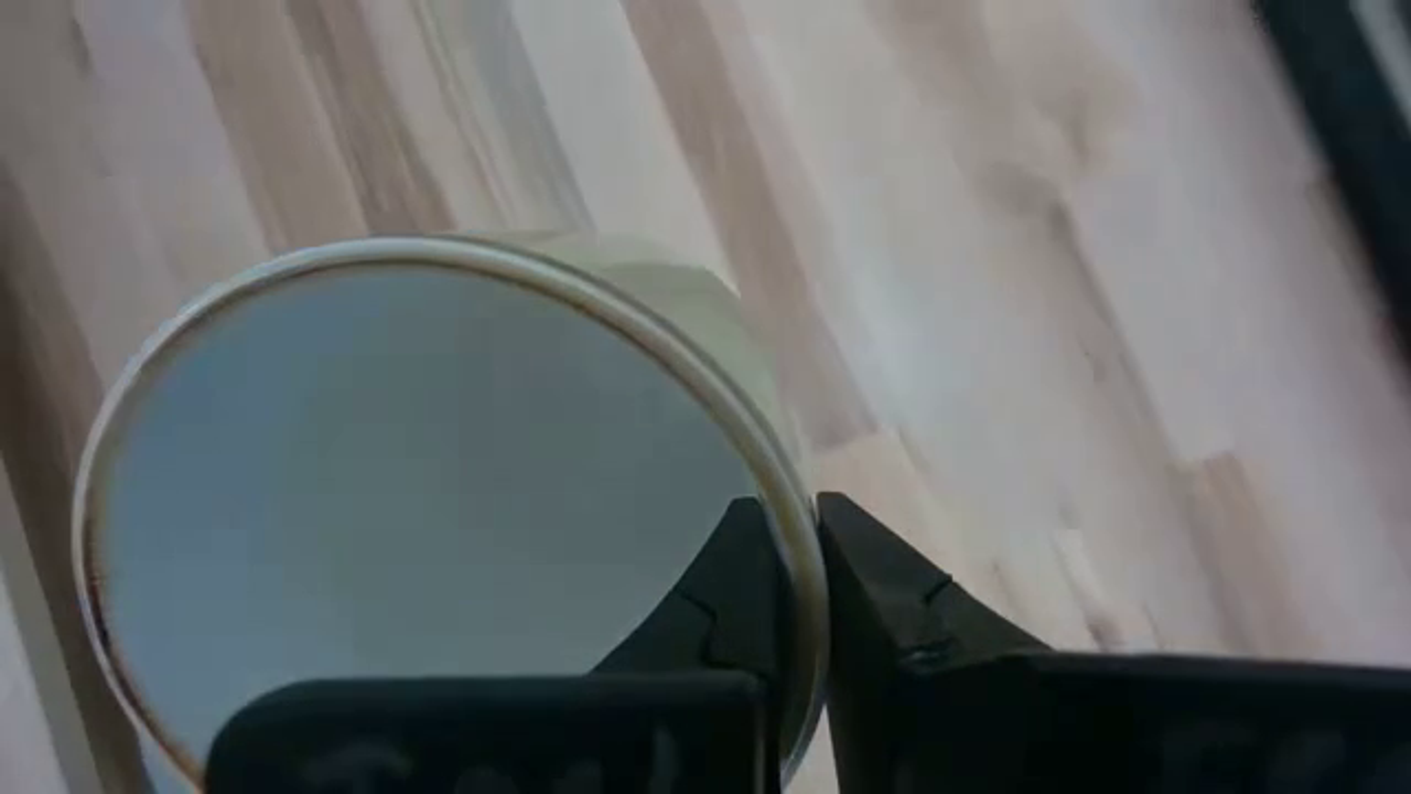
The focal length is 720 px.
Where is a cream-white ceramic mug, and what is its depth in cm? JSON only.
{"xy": [433, 440], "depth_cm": 9.0}
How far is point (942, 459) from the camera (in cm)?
28.0
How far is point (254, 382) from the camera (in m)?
0.087
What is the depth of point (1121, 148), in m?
0.281
